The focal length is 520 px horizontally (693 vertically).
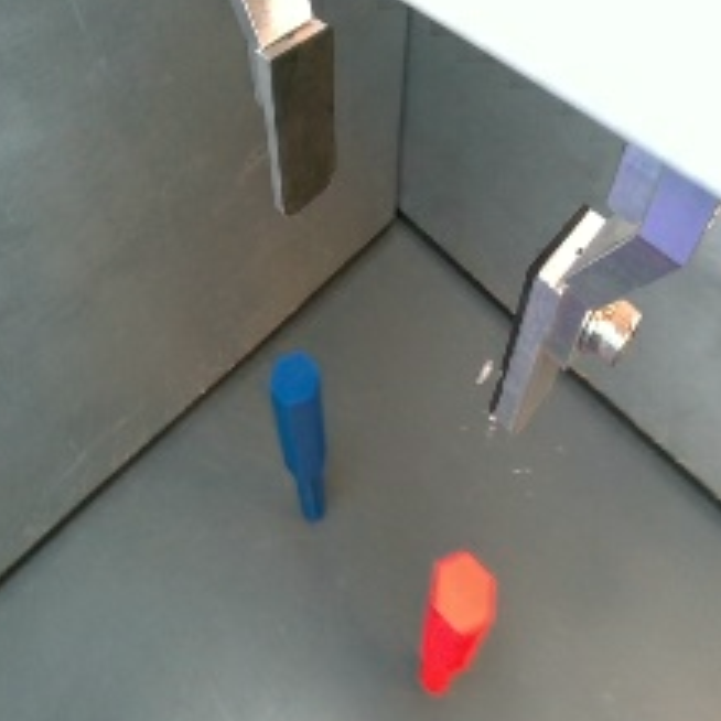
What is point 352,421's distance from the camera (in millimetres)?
333

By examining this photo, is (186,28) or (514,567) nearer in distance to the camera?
(514,567)

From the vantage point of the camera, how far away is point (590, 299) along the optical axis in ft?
0.332

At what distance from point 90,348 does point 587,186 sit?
0.316 metres

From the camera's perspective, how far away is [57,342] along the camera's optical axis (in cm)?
29.1

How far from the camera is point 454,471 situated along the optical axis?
12.46 inches

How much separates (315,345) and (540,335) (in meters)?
0.261

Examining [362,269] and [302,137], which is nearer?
[302,137]

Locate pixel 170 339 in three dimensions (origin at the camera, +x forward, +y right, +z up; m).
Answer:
(0.323, -0.118, 0.010)

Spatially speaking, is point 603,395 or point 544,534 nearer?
point 544,534

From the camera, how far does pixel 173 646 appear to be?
270mm

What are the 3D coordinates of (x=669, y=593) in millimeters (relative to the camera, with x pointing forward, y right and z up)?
(280, 172, -97)

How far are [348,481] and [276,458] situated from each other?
0.154 feet

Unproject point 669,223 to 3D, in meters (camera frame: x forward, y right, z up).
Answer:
(0.086, 0.052, 0.017)

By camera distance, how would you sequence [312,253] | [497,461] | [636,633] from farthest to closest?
[312,253]
[497,461]
[636,633]

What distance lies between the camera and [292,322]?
37.1cm

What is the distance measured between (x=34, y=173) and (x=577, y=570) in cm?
34.2

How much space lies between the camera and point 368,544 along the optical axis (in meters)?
0.295

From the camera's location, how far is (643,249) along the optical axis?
90 mm

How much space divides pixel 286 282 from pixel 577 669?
25.1cm

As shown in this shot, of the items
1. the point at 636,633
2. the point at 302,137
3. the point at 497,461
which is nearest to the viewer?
the point at 302,137

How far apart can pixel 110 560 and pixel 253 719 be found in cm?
10.8

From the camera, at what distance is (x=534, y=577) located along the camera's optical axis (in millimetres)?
285
